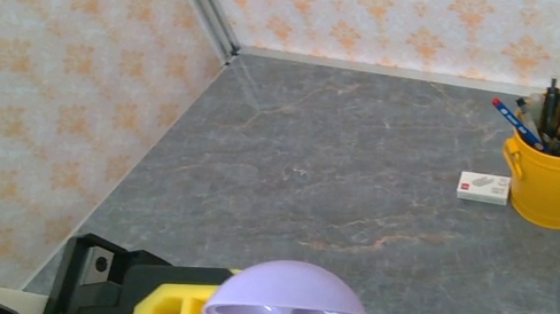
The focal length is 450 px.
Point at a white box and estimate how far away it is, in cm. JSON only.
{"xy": [482, 187], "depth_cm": 51.3}
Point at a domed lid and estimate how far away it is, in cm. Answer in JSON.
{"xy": [280, 298], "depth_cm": 11.2}
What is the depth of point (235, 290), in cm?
11.8
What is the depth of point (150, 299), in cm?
15.0
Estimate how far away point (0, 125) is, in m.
0.64
